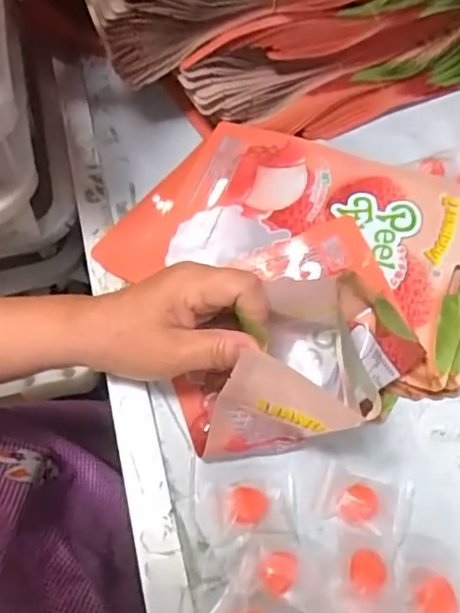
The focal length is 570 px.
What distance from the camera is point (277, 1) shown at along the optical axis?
44.5cm

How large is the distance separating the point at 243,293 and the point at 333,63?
265 millimetres

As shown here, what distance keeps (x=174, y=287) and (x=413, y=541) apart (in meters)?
0.195

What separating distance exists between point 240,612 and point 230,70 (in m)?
0.387

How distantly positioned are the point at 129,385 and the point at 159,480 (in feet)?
0.218

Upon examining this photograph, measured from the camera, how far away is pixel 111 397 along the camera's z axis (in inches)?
14.61

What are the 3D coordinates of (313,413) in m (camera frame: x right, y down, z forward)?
(0.043, 0.055, 0.294)

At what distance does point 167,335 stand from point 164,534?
0.113 metres

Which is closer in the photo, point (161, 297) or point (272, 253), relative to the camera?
point (161, 297)

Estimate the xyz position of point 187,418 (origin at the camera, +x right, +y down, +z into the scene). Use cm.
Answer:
(-2.7, 7.1, 36.3)

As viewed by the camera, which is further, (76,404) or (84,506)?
(76,404)

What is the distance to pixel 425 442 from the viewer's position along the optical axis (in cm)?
34.9

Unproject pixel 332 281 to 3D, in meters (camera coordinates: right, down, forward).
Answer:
(0.053, -0.013, 0.296)

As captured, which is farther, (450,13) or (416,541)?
(450,13)

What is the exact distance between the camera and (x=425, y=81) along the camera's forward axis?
51.0 cm

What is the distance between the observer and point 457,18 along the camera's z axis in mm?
485

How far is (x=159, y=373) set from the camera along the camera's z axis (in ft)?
1.096

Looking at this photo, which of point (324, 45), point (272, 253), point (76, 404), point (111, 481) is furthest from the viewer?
point (76, 404)

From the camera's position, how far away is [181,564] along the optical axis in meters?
0.316

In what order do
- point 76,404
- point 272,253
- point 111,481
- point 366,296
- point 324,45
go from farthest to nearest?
point 76,404, point 111,481, point 324,45, point 272,253, point 366,296

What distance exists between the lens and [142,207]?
0.451 meters

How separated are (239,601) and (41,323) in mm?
191

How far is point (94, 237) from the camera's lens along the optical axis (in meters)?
0.441
